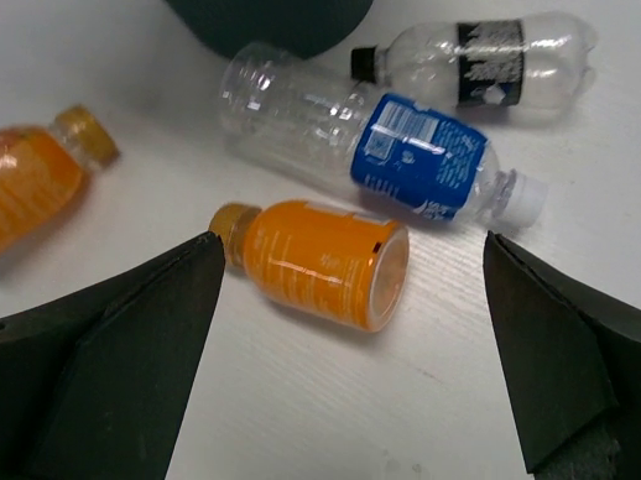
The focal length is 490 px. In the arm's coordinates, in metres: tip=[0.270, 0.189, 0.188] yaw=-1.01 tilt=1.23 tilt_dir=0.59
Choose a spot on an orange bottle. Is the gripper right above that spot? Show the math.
Orange bottle: pixel (329, 262)
Spot straight below the gripper: (377, 293)
Error right in the picture ≈ -0.025 m
Error up in the picture ≈ 0.015 m
Picture right, in the arm's axes = (cos(yaw), sin(yaw)) = (cos(-1.01), sin(-1.01)) = (0.532, -0.847)
Picture up, in the arm's axes = (-sin(yaw), cos(yaw)) = (0.847, 0.532)
Move = error right · picture right + error up · picture up = -0.025 · (0.532, -0.847) + 0.015 · (0.847, 0.532) = (-0.001, 0.029) m
Target = tip + move = (0.270, 0.189) + (-0.001, 0.029) = (0.269, 0.218) m
Distance to move = √((-0.001)² + 0.029²) = 0.029 m
Lined up (within 0.02 m)? 0.029 ≥ 0.02, so no
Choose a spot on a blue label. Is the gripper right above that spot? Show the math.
Blue label: pixel (417, 157)
Spot straight below the gripper: (377, 293)
Error right in the picture ≈ 0.022 m
Error up in the picture ≈ 0.077 m
Picture right, in the arm's axes = (cos(yaw), sin(yaw)) = (cos(-1.01), sin(-1.01)) = (0.532, -0.847)
Picture up, in the arm's axes = (-sin(yaw), cos(yaw)) = (0.847, 0.532)
Move = error right · picture right + error up · picture up = 0.022 · (0.532, -0.847) + 0.077 · (0.847, 0.532) = (0.077, 0.022) m
Target = tip + move = (0.270, 0.189) + (0.077, 0.022) = (0.347, 0.211) m
Distance to move = √(0.077² + 0.022²) = 0.080 m
Lined up (within 0.02 m)? 0.080 ≥ 0.02, so no
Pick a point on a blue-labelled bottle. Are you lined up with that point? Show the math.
Blue-labelled bottle: pixel (332, 132)
Spot straight below the gripper: (377, 293)
Error right in the picture ≈ -0.029 m
Error up in the picture ≈ 0.097 m
Picture right, in the arm's axes = (cos(yaw), sin(yaw)) = (cos(-1.01), sin(-1.01)) = (0.532, -0.847)
Picture up, in the arm's axes = (-sin(yaw), cos(yaw)) = (0.847, 0.532)
Move = error right · picture right + error up · picture up = -0.029 · (0.532, -0.847) + 0.097 · (0.847, 0.532) = (0.067, 0.076) m
Target = tip + move = (0.270, 0.189) + (0.067, 0.076) = (0.337, 0.265) m
Distance to move = √(0.067² + 0.076²) = 0.101 m
Lined up (within 0.02 m)? 0.101 ≥ 0.02, so no
